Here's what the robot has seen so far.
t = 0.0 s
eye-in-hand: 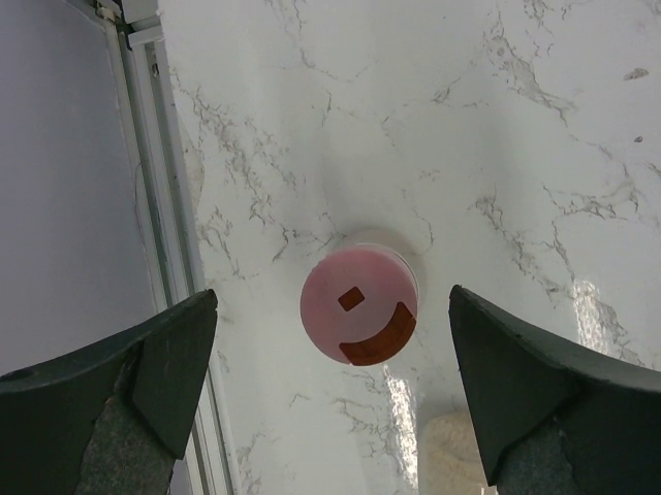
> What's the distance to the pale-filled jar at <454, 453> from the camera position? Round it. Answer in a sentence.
It's roughly 8 in from the lens.
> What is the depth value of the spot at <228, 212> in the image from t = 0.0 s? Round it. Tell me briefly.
Close to 11 in.
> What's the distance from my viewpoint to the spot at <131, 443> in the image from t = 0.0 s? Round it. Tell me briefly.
Approximately 3 in.
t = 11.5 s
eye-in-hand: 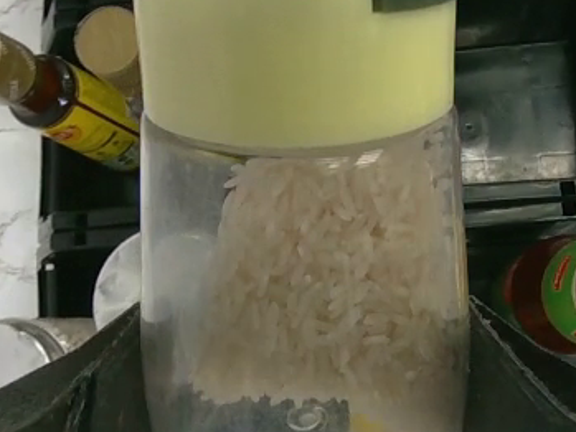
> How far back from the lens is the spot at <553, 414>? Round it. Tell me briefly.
Close to 3 in.
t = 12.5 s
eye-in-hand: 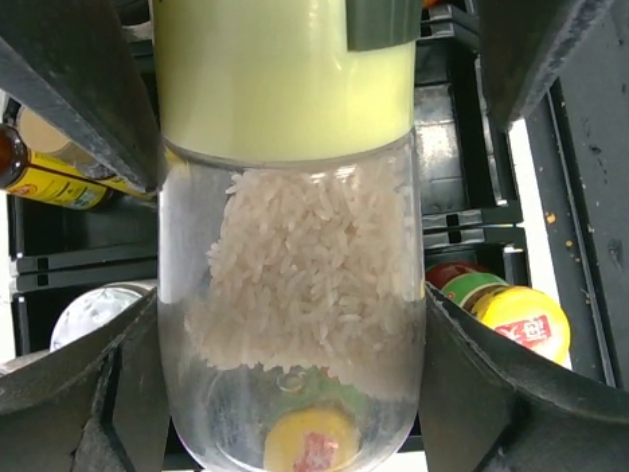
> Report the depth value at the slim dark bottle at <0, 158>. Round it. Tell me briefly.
11 in, roughly.
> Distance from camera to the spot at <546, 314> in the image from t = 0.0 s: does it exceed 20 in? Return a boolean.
False
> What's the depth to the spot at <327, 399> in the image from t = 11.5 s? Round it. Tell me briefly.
Close to 4 in.
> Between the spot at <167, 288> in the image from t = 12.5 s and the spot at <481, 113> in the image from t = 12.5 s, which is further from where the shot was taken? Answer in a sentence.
The spot at <481, 113> in the image from t = 12.5 s is farther.
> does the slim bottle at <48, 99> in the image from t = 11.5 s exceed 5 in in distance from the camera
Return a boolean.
True
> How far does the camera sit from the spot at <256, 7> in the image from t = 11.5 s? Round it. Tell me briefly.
Roughly 3 in from the viewpoint.
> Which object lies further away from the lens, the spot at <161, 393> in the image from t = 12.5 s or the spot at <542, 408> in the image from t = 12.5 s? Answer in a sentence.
My answer is the spot at <161, 393> in the image from t = 12.5 s.
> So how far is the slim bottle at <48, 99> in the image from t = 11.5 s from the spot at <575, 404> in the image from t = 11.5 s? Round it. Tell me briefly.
Estimated: 11 in.
